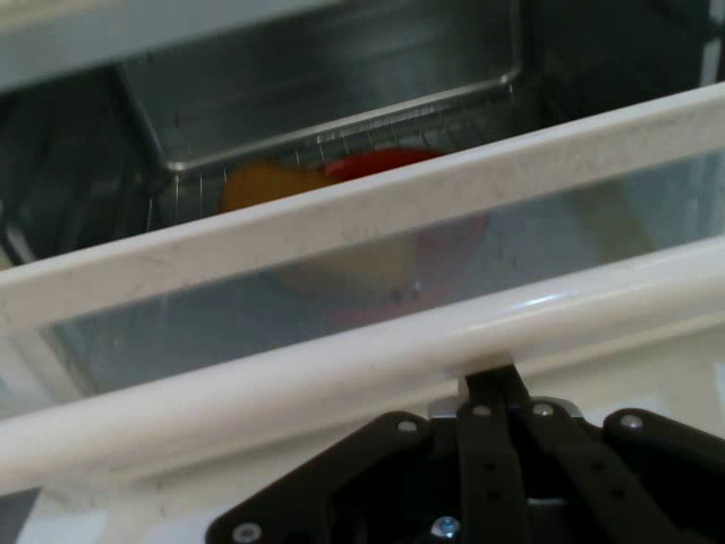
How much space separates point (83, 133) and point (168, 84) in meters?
0.141

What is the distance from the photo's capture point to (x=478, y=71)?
0.649 m

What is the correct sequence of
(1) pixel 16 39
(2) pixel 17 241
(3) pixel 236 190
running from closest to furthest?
(1) pixel 16 39, (2) pixel 17 241, (3) pixel 236 190

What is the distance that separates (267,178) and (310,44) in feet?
0.728

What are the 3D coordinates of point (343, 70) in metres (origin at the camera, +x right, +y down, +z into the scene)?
(-0.018, -0.187, 0.639)

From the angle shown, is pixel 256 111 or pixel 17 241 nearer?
pixel 17 241

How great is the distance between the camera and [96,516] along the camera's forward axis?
1.450ft

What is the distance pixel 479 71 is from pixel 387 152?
0.209 metres

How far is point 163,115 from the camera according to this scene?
25.62 inches

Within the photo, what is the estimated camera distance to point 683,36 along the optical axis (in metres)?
0.381

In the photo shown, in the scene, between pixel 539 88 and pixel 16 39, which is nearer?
pixel 16 39

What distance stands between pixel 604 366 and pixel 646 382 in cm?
2.6

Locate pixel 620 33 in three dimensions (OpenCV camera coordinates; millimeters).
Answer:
(169, -157, 455)

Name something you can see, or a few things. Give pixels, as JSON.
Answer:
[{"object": "door handle", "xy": [341, 362]}]

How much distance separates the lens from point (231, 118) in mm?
656

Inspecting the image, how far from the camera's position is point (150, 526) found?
43.0cm

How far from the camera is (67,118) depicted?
0.490 meters

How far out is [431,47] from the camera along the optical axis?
24.96 inches
